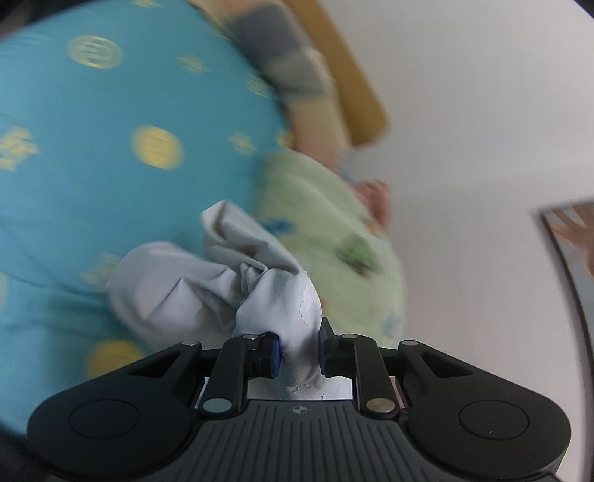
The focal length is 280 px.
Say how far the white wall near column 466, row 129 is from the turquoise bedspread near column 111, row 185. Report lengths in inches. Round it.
48 in.
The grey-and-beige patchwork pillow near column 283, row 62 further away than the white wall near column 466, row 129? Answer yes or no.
No.
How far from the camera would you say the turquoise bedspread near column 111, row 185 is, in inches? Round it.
11 in.
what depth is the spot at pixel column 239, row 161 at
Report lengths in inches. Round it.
21 in.
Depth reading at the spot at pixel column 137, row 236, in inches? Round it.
12 in.
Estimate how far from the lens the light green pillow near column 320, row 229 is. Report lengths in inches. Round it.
18 in.
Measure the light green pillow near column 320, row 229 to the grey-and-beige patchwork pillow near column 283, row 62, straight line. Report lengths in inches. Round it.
18 in.
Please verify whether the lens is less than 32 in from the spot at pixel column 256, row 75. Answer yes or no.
Yes.
